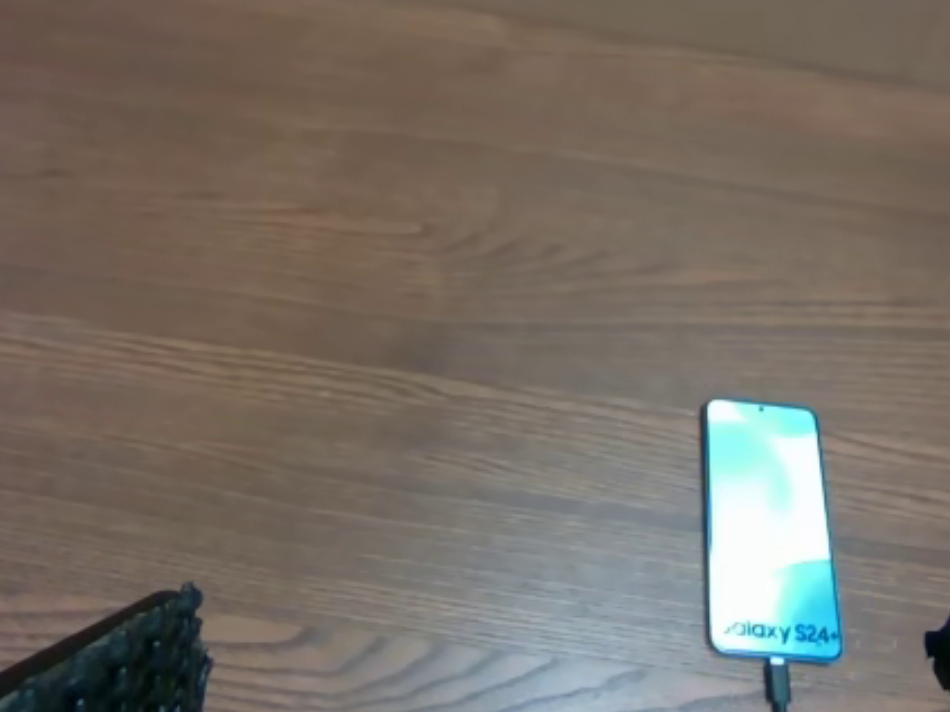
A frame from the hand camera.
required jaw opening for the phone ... 76 mm
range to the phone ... 419 mm
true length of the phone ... 154 mm
